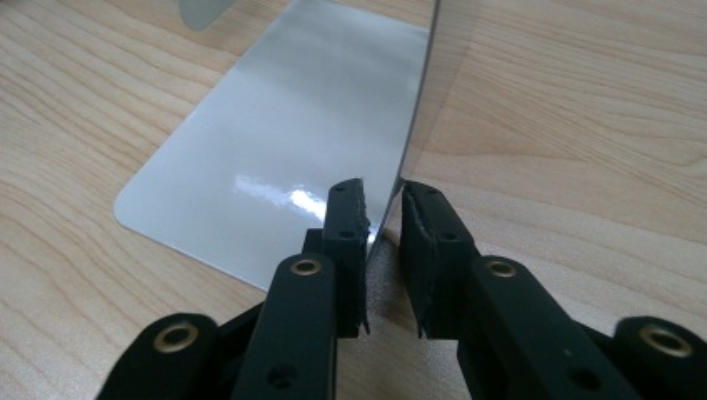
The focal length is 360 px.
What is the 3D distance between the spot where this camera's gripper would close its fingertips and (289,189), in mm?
34

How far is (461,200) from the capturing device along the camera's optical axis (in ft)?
0.401

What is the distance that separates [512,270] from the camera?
2.69 inches

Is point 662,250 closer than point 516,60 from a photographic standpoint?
Yes

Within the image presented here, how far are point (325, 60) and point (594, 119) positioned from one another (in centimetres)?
11.2

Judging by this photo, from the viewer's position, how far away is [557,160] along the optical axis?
13.2 cm

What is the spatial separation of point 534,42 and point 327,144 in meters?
0.112

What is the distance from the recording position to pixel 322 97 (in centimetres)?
14.5

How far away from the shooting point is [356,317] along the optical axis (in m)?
0.077

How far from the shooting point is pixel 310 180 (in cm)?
12.5

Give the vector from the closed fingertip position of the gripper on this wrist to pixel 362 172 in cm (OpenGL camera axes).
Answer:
(-0.5, 1.6, -1.4)

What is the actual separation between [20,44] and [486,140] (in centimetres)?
20.3

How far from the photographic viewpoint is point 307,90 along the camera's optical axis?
5.77 inches

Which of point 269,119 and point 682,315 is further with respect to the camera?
point 269,119

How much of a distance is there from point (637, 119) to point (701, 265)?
0.202 feet

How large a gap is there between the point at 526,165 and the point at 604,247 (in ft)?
0.119

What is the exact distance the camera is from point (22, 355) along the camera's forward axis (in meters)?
0.095

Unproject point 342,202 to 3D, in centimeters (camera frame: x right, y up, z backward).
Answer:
(-0.2, -0.1, -8.7)

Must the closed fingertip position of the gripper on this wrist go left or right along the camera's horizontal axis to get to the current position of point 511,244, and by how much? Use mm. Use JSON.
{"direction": "right", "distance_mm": 41}

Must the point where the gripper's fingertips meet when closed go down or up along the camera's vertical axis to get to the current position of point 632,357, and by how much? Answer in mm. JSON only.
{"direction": "down", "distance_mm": 16}

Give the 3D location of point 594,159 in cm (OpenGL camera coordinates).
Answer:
(8.9, 1.5, -13.3)

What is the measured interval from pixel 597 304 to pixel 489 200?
4.3 cm

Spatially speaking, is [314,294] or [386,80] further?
[386,80]

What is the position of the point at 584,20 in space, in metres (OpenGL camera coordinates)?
(0.114, 0.088, -0.176)

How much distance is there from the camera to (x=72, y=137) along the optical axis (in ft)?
0.435

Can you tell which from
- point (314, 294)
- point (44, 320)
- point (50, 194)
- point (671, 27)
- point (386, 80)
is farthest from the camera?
point (671, 27)

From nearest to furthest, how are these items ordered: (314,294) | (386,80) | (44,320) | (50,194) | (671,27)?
1. (314,294)
2. (44,320)
3. (50,194)
4. (386,80)
5. (671,27)
